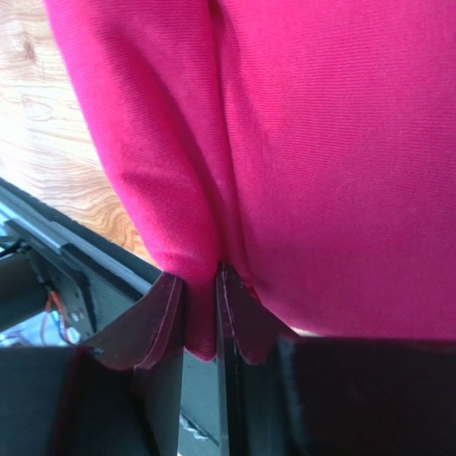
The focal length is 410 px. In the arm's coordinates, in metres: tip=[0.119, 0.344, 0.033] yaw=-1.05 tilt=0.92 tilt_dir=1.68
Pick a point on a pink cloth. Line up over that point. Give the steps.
Pink cloth: pixel (352, 143)
Going straight down, the gripper lands at: (226, 258)
Error right in the image ~ 0.042 m
Error up in the image ~ 0.057 m
Image right, in the arm's axes = (cos(yaw), sin(yaw)) = (cos(-1.05), sin(-1.05)) = (0.498, -0.867)
Image up, in the arm's axes = (-sin(yaw), cos(yaw)) = (0.867, 0.498)
Move = error right * image right + error up * image up = 0.042 * (0.498, -0.867) + 0.057 * (0.867, 0.498) = (0.070, -0.008) m
Target = tip + move = (0.119, 0.344) + (0.070, -0.008) = (0.189, 0.336) m
Distance to move = sqrt(0.070**2 + (-0.008)**2) = 0.070 m
Lined up to begin with (within 0.02 m)? 0.070 >= 0.02, so no
